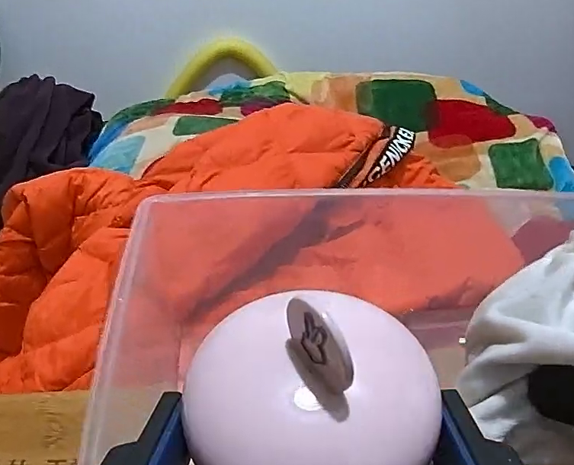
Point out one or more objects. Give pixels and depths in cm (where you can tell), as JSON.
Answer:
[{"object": "wooden tabletop", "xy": [1, 460], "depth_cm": 16.0}, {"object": "clear plastic bin", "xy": [153, 277]}, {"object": "pink round jar", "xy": [306, 422], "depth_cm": 8.3}, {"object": "orange puffer jacket", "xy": [100, 254], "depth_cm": 30.8}]

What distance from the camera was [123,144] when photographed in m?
0.76

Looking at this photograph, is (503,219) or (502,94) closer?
(503,219)

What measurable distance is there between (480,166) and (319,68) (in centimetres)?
112.3

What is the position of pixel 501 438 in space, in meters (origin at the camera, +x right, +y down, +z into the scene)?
(0.068, 0.065, 0.128)

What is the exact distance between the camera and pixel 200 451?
0.09m

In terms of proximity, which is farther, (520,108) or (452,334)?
(520,108)

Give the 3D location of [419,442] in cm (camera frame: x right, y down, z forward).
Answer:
(2.7, 4.3, 8.6)

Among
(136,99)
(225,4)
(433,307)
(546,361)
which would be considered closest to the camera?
(546,361)

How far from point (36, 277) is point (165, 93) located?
1.43m

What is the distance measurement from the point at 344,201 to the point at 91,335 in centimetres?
16.0

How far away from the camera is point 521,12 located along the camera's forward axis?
5.186 ft

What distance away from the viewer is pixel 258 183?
297 millimetres

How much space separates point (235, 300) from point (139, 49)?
1585 millimetres

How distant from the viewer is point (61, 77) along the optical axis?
5.072 ft

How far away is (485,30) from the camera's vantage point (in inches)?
63.95

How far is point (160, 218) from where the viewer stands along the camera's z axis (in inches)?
7.53

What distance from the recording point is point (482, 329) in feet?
0.47
